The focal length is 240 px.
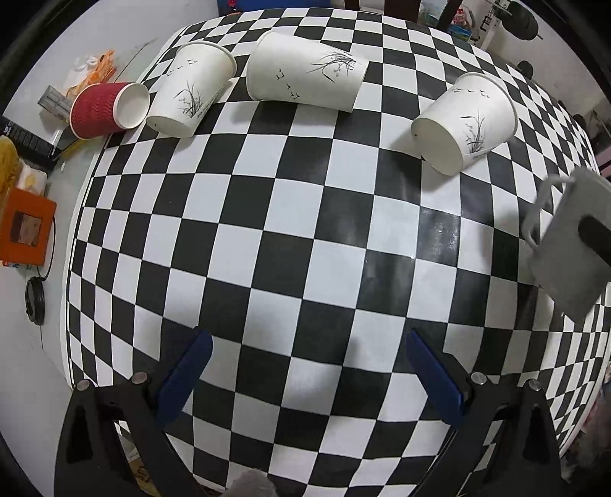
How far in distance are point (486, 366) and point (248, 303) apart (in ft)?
0.87

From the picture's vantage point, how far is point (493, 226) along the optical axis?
0.20 metres

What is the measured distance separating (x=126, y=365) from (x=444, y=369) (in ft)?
1.10

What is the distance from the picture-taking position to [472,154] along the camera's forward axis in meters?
0.16

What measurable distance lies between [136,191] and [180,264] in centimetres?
13.0

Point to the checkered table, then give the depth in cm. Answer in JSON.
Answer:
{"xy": [290, 237], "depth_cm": 21.3}

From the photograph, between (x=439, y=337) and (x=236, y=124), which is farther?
(x=236, y=124)

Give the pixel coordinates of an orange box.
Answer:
(25, 228)

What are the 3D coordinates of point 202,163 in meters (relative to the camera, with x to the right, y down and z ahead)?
(-0.116, -0.106, 0.231)

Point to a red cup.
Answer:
(109,109)

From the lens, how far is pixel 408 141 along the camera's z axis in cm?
21.5

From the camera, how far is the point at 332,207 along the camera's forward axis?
8.40 inches

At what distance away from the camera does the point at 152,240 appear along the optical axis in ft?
0.74

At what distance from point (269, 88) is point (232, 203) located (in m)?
0.12

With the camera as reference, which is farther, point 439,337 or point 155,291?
point 155,291

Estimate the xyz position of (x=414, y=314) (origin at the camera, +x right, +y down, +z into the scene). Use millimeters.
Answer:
(99, 52, 197)

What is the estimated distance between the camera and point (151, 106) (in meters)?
0.18

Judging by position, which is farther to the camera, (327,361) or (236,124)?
(236,124)

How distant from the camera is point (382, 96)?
223mm

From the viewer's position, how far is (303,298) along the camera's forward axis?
207mm
